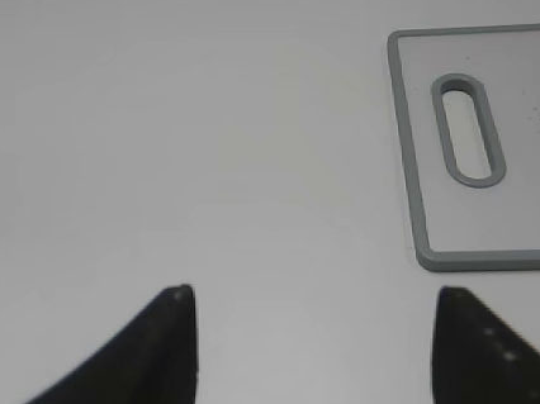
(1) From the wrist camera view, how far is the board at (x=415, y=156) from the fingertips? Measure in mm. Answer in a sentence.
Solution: The Euclidean distance from the gripper fingertips to the board at (x=415, y=156) is 329 millimetres.
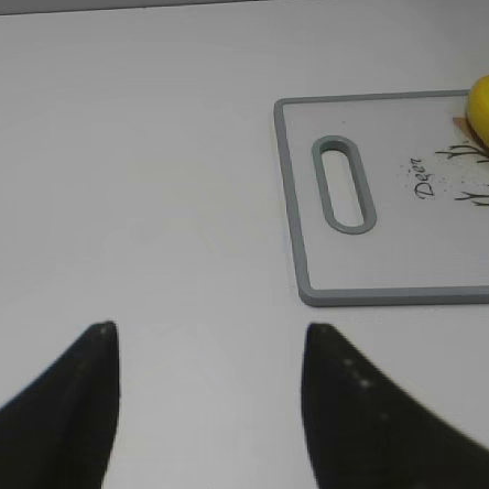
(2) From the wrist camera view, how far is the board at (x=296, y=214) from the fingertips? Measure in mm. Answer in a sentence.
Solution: The Euclidean distance from the gripper fingertips to the board at (x=296, y=214) is 325 millimetres.
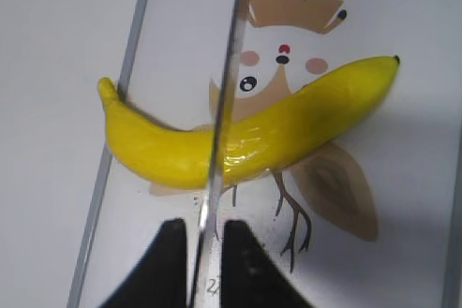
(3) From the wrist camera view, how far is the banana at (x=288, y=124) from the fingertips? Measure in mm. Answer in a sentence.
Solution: The Euclidean distance from the gripper fingertips to the banana at (x=288, y=124) is 147 millimetres.
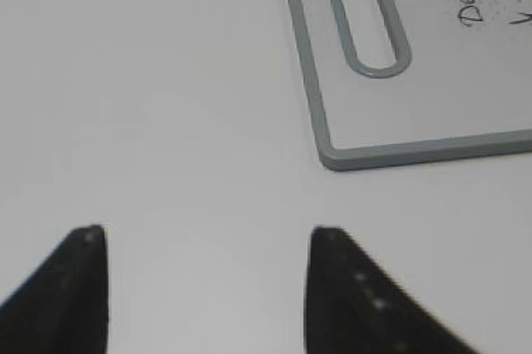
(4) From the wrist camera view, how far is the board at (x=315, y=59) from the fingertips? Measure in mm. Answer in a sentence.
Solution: The Euclidean distance from the gripper fingertips to the board at (x=315, y=59) is 331 millimetres.
